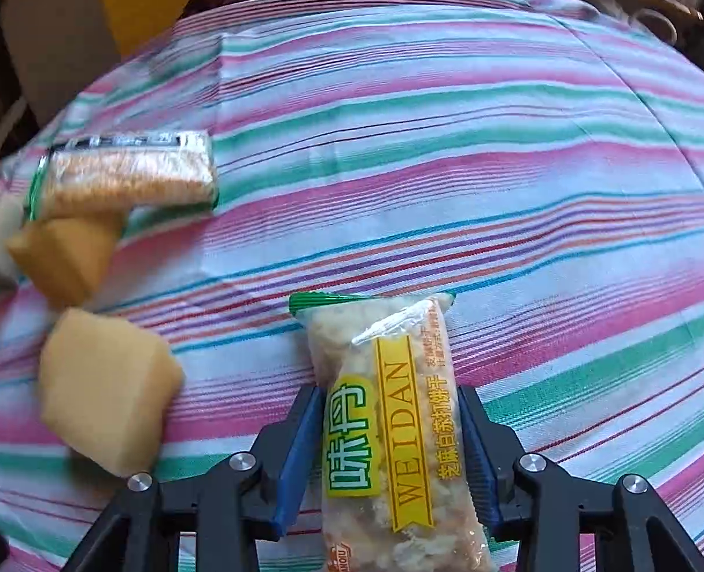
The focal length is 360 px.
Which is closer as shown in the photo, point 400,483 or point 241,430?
point 400,483

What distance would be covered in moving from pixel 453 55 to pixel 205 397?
27.0cm

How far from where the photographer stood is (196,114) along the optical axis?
0.716 ft

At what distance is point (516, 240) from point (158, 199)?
172mm

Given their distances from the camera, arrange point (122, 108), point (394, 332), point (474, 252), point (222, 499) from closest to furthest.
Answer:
point (222, 499)
point (394, 332)
point (474, 252)
point (122, 108)

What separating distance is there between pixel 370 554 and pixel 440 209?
141mm

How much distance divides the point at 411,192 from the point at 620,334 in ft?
0.38

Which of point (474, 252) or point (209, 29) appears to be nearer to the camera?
point (474, 252)

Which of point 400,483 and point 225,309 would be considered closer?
point 400,483

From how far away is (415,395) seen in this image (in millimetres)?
102

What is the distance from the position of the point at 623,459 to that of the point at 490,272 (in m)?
0.10

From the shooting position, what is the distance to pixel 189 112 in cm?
22.1

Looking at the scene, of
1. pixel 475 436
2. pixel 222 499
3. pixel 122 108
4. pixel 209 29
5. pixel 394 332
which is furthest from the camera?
pixel 209 29

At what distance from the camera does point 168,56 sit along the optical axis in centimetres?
26.6

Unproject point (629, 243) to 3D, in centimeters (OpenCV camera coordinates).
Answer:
(13.8, -2.3, 13.7)

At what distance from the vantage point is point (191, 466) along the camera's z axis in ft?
0.39

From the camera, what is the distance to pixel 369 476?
0.303 ft

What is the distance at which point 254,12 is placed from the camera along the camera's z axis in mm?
277

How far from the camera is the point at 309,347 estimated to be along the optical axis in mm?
124

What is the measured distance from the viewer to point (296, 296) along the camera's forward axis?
0.14 metres

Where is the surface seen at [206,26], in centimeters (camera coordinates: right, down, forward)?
(-15.9, -27.2, 27.6)

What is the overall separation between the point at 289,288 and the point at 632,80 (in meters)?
0.33

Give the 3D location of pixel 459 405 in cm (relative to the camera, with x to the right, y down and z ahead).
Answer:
(3.3, 3.7, 10.2)
